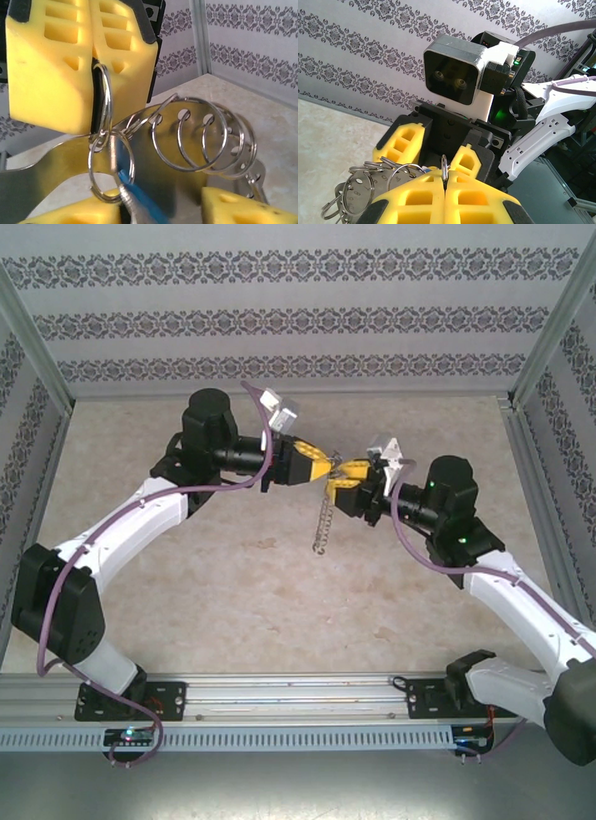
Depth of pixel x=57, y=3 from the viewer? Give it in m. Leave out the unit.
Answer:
0.088
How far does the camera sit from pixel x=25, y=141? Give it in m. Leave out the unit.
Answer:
0.748
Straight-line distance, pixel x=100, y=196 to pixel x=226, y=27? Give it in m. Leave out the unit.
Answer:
0.769
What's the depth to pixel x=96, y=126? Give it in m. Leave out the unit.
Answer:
0.071
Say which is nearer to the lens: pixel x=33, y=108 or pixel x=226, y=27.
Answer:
pixel x=33, y=108
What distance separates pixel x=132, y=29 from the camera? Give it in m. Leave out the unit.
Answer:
0.094
